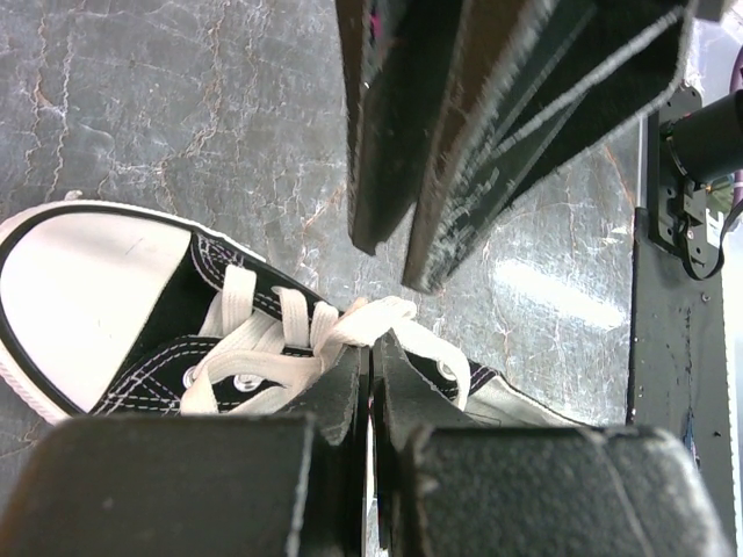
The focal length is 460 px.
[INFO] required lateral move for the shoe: Left
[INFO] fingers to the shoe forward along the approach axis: 0.3 in
